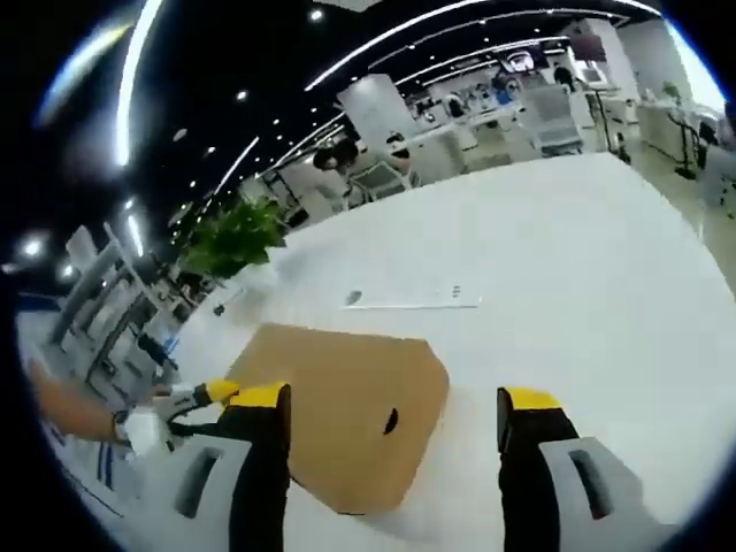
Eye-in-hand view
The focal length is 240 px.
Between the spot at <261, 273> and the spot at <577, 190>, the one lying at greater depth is the spot at <261, 273>.
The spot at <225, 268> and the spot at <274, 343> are 18.9 inches apart.
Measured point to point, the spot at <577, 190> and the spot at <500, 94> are 214.8 inches apart.
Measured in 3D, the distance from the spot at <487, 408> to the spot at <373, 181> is 101.1 inches.
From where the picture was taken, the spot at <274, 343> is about 12.7 inches away.
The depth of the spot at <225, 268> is 25.2 inches.
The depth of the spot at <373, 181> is 97.0 inches.
